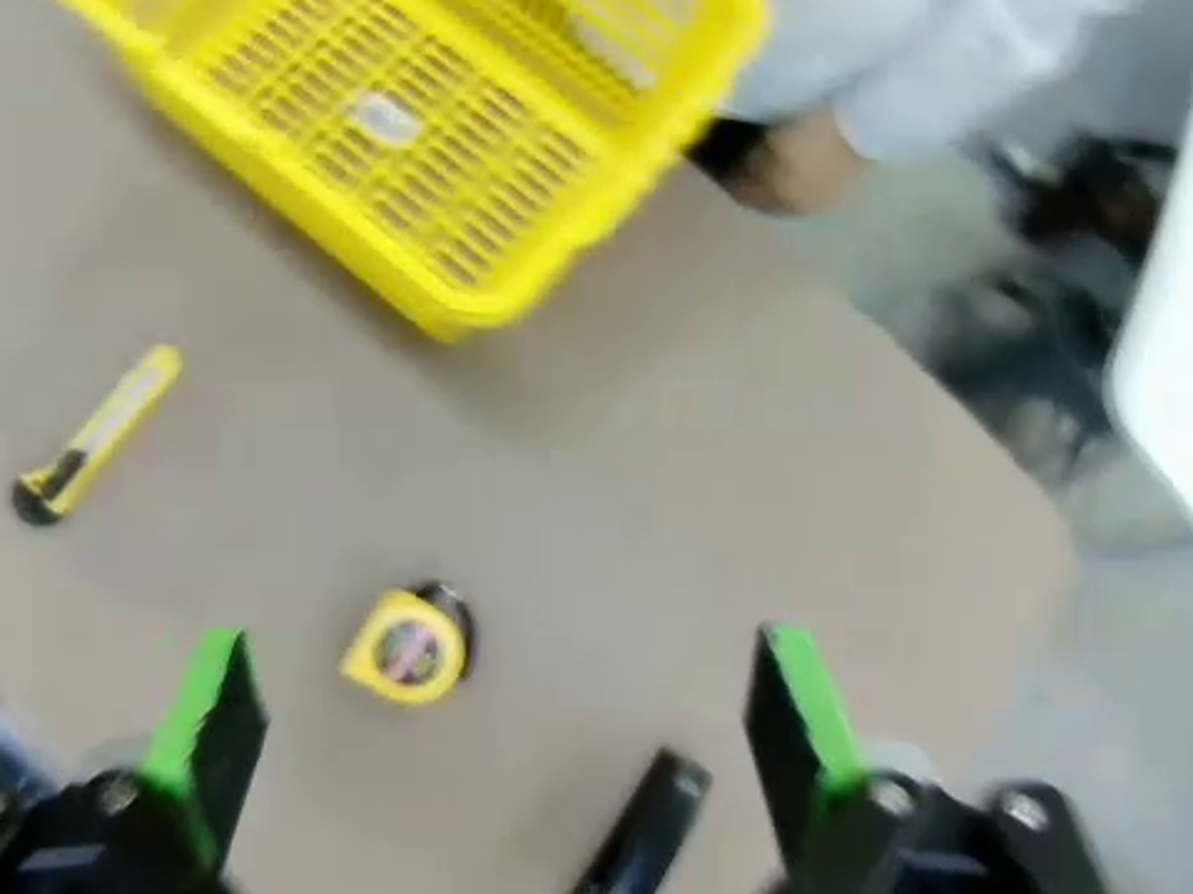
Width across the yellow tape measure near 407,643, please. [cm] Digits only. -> 6.5
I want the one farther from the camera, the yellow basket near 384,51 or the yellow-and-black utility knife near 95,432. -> yellow basket
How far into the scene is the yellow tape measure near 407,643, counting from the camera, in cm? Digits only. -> 50.4
